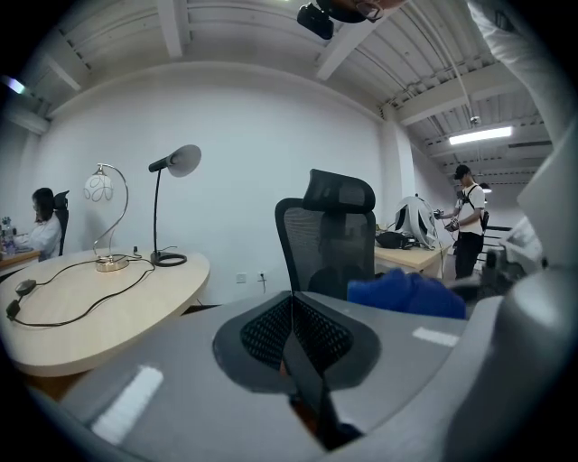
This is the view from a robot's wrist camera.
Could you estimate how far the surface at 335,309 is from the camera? approx. 0.077 m
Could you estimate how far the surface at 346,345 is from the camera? approx. 0.054 m
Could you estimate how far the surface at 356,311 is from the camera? approx. 0.071 m
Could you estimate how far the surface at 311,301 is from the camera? approx. 0.090 m
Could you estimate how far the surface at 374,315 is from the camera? approx. 0.064 m
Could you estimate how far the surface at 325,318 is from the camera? approx. 0.071 m
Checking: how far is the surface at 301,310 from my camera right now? approx. 0.093 m
